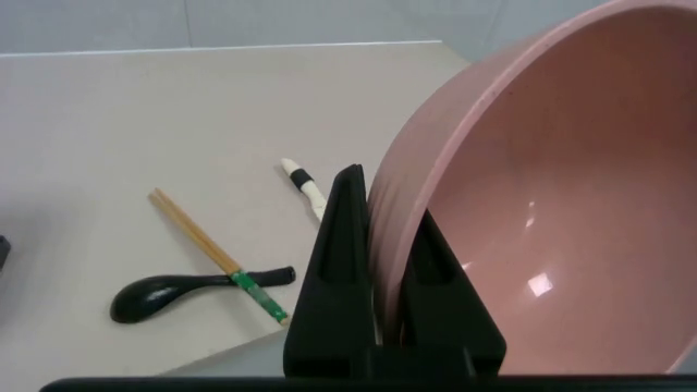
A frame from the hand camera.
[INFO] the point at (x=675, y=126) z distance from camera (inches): 5
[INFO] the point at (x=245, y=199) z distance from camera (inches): 17
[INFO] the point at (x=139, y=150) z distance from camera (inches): 18
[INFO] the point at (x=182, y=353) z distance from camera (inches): 12
